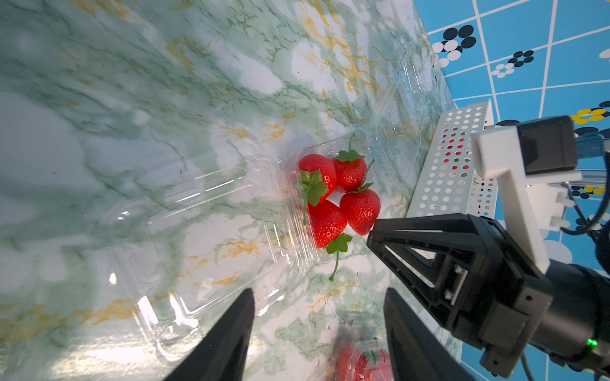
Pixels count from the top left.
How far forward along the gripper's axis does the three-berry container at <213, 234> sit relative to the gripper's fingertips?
5.6 cm
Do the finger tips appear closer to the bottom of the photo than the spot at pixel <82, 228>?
Yes
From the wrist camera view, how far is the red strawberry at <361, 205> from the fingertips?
11.3 cm
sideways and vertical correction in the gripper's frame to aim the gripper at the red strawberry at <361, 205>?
Right 4.2 cm / down 2.0 cm
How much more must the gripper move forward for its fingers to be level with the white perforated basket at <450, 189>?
22.9 cm
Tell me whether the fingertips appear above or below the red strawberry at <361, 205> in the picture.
Below
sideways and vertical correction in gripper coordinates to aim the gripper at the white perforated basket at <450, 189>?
Right 21.1 cm / down 7.7 cm
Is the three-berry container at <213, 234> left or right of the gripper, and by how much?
Left 7.2 cm
